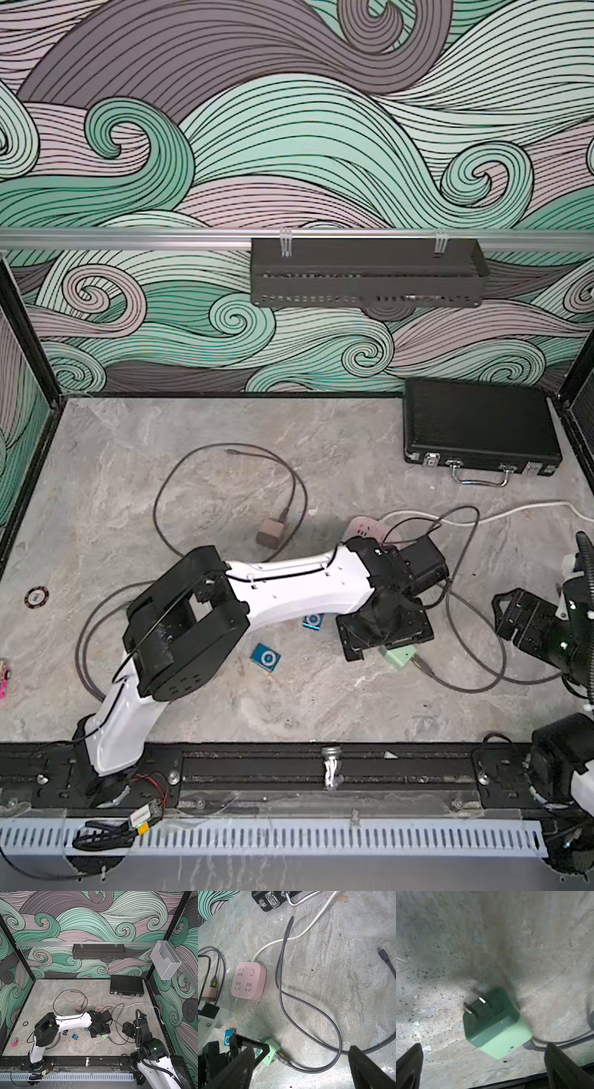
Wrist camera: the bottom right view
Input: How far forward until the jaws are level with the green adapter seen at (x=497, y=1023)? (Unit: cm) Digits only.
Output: 0.6
